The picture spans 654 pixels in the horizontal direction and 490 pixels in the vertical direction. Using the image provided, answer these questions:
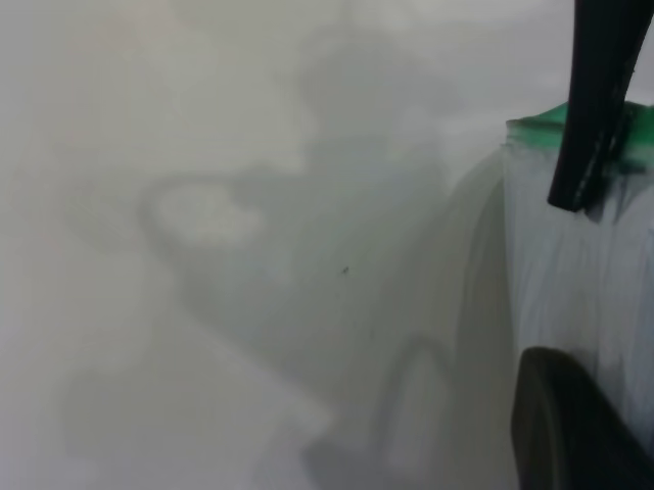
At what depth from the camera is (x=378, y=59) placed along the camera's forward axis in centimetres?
32.9

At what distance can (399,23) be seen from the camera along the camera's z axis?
34.2 cm

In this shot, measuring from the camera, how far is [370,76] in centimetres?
32.4

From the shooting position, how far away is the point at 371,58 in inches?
12.96

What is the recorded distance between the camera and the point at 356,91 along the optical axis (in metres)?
0.32

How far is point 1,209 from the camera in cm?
26.4

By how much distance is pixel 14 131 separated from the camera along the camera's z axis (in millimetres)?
283

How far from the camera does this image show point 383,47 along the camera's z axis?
0.33 metres

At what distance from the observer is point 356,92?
0.32 meters
